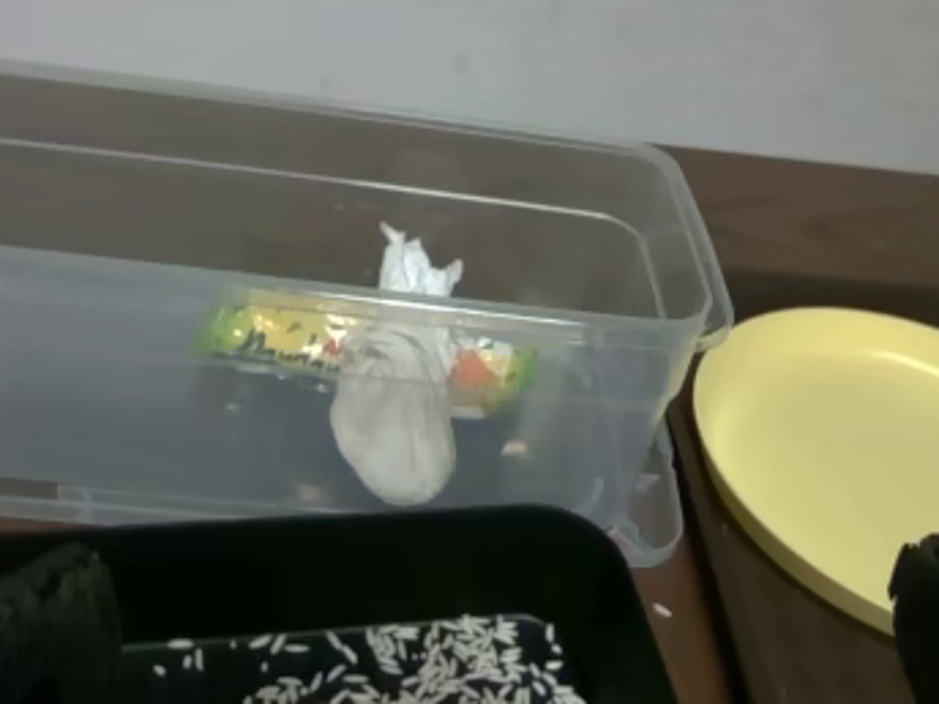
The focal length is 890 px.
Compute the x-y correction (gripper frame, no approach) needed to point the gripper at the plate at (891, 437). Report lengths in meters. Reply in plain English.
In gripper coordinates, pointing the fingers straight at the plate at (891, 437) calls for a shift of 0.167 meters to the right and 0.156 meters down.
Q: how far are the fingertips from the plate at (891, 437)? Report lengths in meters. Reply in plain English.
The gap between the jaw tips and the plate at (891, 437) is about 0.329 meters.
